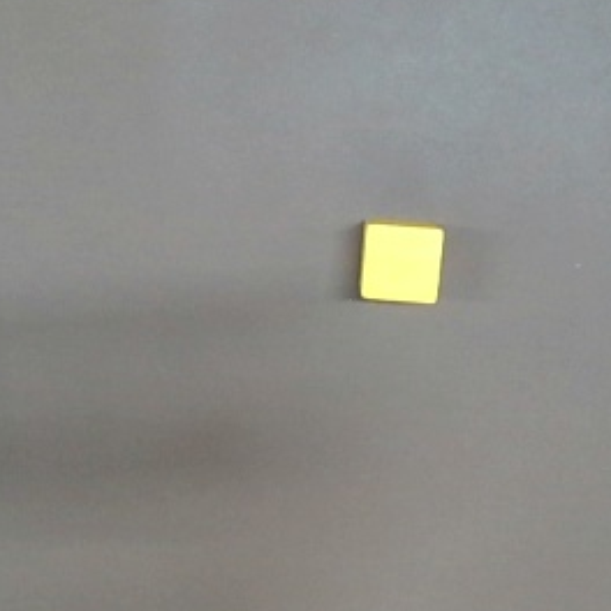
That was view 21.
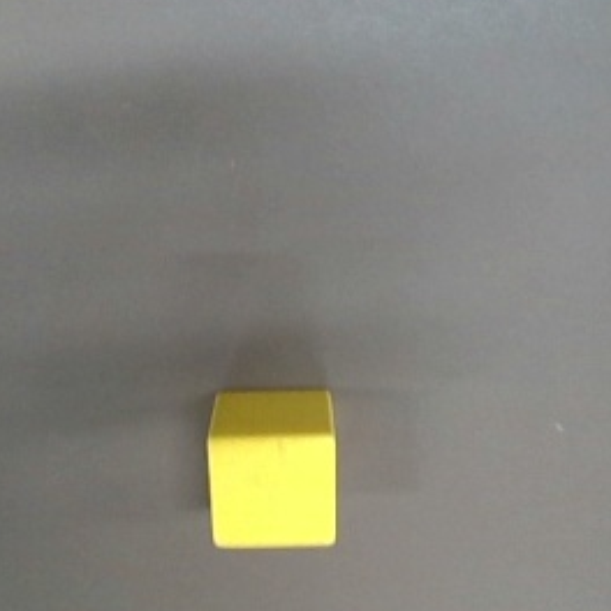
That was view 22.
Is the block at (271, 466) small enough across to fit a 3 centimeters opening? No.
